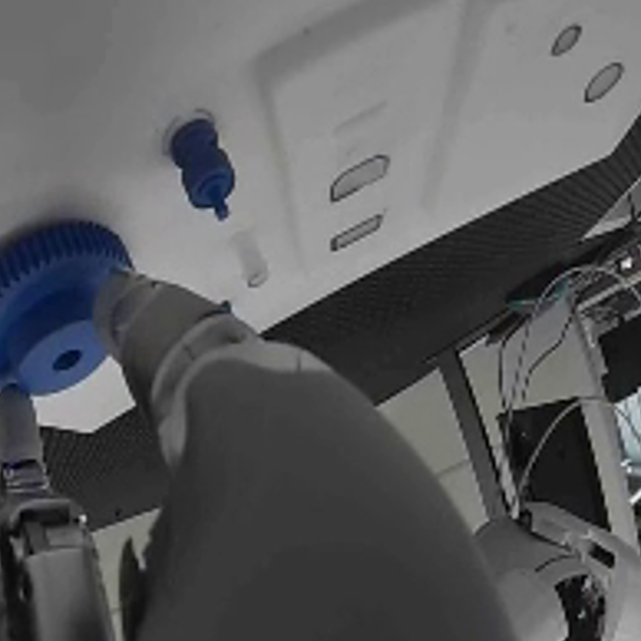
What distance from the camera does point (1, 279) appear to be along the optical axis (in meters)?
0.103

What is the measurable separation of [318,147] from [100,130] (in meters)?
0.070

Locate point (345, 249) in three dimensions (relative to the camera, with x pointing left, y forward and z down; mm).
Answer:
(-13, 229, -28)

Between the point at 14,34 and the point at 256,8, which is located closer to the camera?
the point at 14,34

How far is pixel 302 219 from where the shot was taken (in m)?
0.183

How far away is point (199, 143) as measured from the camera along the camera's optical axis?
0.120 m

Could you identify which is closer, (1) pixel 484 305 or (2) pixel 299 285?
(2) pixel 299 285

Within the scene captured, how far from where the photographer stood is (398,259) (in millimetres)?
305

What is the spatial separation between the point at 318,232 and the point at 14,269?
0.413 feet

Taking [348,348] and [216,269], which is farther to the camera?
[348,348]

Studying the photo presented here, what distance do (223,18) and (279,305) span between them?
0.565ft

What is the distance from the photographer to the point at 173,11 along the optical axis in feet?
0.297

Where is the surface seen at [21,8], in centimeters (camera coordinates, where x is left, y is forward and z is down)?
(5.0, 6.8, -5.2)

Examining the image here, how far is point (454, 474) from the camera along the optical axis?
1.400 m

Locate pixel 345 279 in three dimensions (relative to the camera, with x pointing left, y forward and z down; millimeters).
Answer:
(-15, 273, -19)

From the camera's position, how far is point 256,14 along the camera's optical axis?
10.4cm

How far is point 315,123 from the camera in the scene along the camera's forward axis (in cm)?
13.9

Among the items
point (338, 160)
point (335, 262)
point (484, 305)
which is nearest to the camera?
point (338, 160)

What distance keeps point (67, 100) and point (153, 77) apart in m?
0.021

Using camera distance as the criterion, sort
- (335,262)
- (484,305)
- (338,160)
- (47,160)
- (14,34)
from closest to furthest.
(14,34)
(47,160)
(338,160)
(335,262)
(484,305)

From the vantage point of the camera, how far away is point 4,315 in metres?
0.107

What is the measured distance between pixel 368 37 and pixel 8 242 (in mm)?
110

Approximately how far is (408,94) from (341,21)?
3.9 cm
